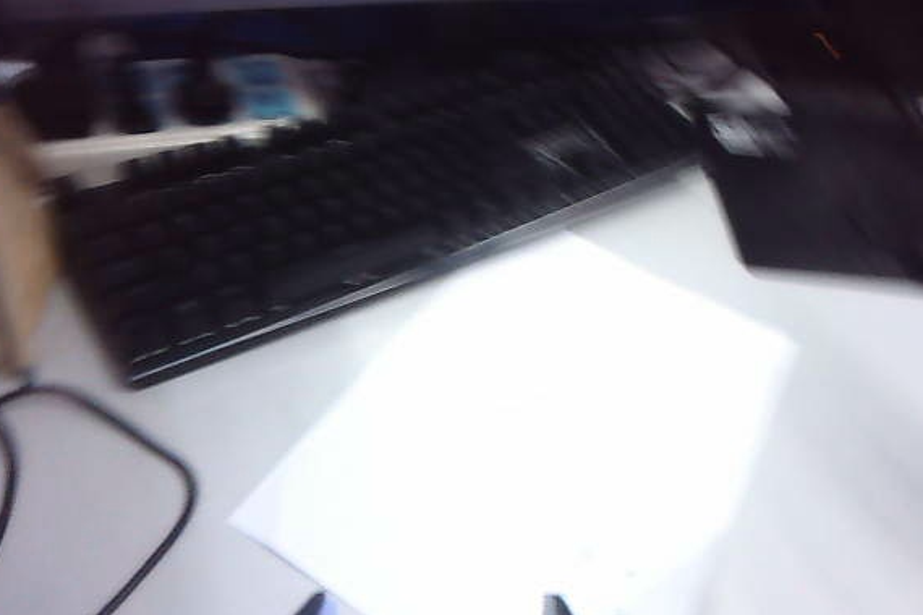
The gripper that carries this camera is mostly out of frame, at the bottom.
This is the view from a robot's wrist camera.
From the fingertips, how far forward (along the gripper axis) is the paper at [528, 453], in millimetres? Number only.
247
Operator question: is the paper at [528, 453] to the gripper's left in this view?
No.
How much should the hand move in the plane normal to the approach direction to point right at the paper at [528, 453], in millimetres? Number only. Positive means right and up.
17, -182
